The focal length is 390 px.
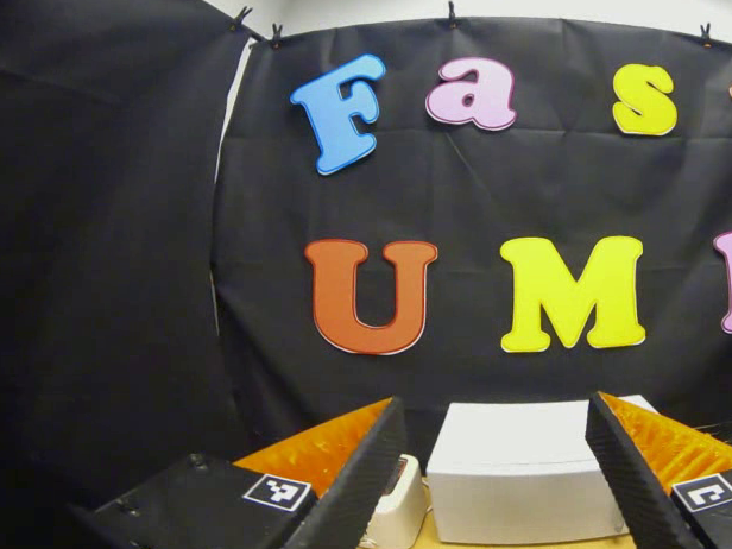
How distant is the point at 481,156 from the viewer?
0.772m

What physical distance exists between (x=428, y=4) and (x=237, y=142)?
0.692 metres

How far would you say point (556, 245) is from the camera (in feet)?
2.382

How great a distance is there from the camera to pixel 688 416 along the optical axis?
61.1cm

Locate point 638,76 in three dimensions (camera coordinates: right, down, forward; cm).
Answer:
(63.3, -56.7, 63.6)

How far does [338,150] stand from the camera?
860 mm

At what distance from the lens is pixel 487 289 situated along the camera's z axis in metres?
0.773

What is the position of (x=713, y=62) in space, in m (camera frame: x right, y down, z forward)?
(0.893, -0.678, 0.549)

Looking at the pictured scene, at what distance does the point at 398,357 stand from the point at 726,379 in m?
0.802

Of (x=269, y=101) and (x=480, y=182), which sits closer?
(x=480, y=182)

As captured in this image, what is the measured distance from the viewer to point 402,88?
0.827 m

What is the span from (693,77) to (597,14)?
350mm

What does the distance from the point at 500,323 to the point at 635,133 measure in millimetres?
599

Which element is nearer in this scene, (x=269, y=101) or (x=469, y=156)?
(x=469, y=156)

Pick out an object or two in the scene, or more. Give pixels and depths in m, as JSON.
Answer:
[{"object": "boxy white microwave oven", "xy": [523, 475], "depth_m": 0.410}]

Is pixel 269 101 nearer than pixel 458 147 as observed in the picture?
No

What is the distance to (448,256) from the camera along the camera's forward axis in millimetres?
797

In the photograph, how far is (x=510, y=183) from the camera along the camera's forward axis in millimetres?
755
